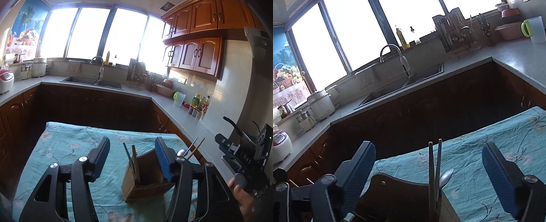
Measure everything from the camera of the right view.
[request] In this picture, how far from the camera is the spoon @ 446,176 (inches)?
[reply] 7.8
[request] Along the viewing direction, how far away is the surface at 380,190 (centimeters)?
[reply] 23.1
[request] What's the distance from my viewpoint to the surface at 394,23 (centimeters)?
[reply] 170.8
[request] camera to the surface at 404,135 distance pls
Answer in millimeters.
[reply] 1368
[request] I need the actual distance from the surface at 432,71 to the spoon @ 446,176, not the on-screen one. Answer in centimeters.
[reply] 125.4
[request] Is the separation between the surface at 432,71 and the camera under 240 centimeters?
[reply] Yes.
